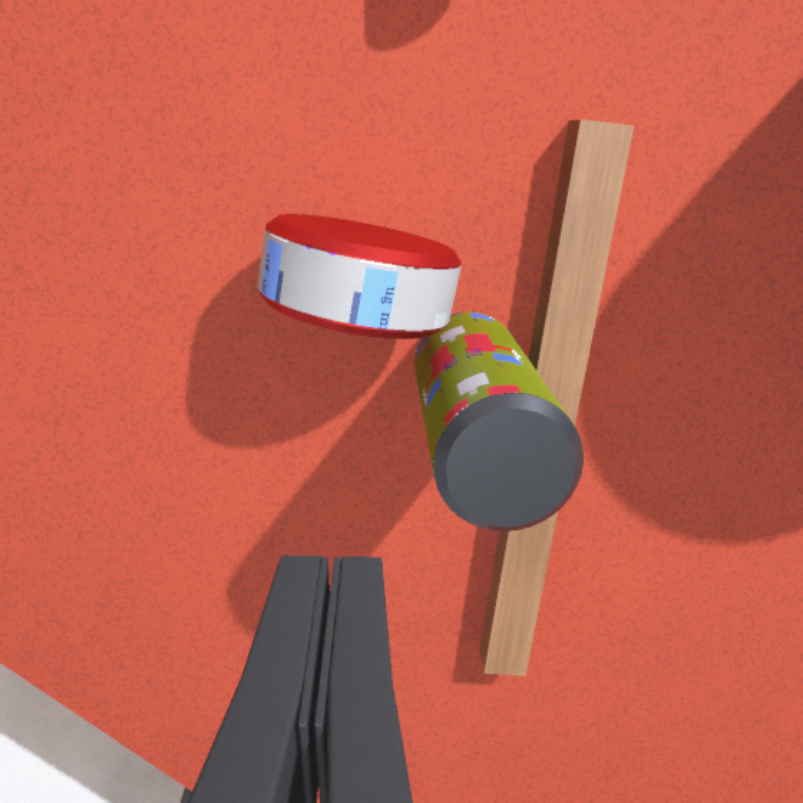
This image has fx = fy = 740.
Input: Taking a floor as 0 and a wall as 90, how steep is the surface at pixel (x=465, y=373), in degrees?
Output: about 90°
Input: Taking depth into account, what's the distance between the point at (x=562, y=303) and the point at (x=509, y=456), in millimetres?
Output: about 124 mm
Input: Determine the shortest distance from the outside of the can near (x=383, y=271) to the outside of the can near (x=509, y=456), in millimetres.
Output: about 7 mm
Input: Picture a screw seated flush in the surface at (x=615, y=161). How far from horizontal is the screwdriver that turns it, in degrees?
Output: about 90°
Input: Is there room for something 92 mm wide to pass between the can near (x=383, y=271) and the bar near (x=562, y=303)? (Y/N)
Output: N
